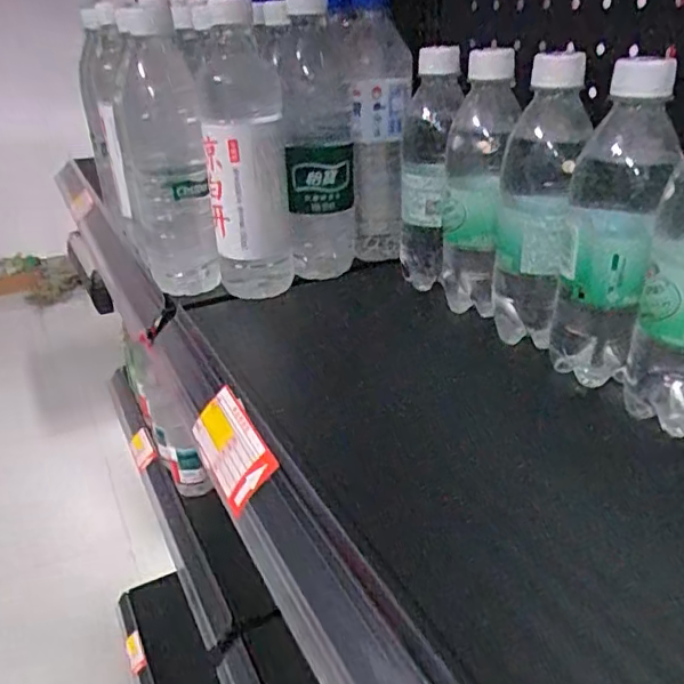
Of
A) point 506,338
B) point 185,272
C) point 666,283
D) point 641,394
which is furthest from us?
point 185,272

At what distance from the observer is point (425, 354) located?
0.53 metres

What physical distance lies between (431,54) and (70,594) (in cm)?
213.1

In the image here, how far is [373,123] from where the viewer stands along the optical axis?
1.788ft

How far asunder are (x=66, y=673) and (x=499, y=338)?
2.14m

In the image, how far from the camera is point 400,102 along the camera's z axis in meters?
0.54

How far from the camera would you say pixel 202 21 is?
1.634ft

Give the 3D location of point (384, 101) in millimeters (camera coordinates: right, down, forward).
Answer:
(35, -202, 537)

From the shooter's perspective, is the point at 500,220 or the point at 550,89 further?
the point at 500,220

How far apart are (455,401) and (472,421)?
2.4 centimetres

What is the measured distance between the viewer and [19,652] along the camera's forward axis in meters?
2.09

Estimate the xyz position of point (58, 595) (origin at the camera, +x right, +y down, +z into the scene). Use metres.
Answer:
(-0.925, 0.829, 2.090)

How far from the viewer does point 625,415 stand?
37.2 centimetres

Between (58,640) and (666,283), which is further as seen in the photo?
(58,640)

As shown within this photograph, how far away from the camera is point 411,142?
51.2 cm

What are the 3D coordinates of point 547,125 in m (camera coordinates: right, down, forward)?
(0.128, -0.135, 0.397)

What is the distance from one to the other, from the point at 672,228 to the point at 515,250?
11.2cm

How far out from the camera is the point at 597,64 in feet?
1.26

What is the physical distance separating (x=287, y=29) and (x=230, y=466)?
1.223 ft

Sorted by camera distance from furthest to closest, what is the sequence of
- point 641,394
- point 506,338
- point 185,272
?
1. point 185,272
2. point 506,338
3. point 641,394

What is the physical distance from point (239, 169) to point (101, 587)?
75.65 inches

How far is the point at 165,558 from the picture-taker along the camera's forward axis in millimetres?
2041

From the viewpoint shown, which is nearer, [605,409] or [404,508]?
[605,409]
